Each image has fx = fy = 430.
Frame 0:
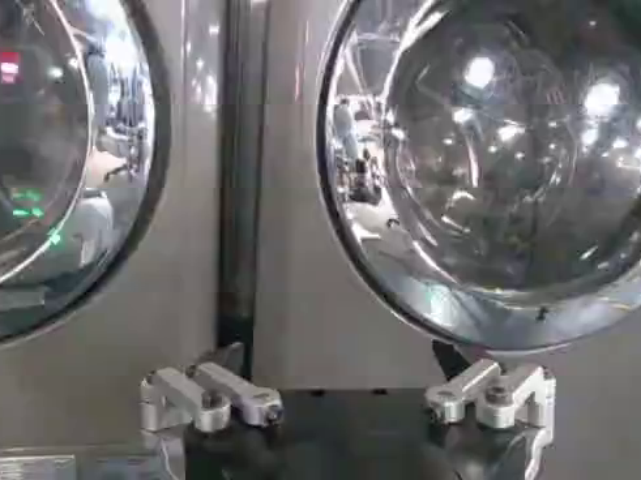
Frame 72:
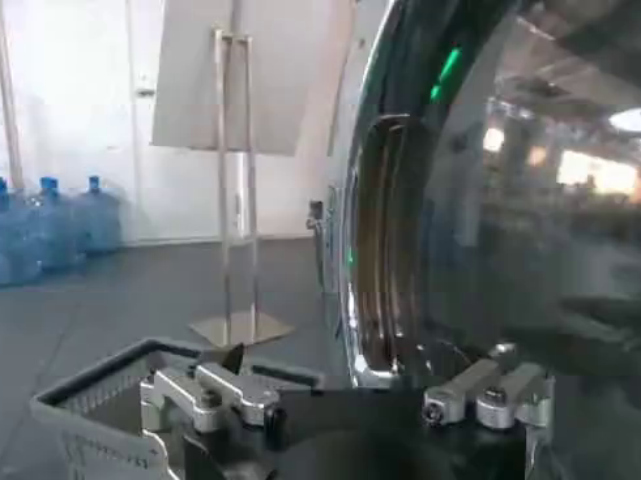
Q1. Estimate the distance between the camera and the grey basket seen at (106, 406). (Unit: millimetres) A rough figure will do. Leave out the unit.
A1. 775

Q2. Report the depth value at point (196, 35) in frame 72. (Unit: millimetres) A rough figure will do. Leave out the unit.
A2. 1295

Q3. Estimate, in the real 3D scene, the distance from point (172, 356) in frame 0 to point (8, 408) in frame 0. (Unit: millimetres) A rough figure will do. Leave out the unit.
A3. 220

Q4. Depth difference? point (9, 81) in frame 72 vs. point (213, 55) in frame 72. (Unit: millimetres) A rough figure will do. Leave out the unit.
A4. 1323

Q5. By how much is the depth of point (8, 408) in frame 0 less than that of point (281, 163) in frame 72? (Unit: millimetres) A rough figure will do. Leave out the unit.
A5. 2812

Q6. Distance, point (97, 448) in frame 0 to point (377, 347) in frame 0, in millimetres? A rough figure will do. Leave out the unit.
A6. 405

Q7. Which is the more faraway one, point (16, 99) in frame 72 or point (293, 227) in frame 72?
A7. point (293, 227) in frame 72

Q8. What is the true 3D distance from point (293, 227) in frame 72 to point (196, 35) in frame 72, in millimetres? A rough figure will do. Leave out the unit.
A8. 2244

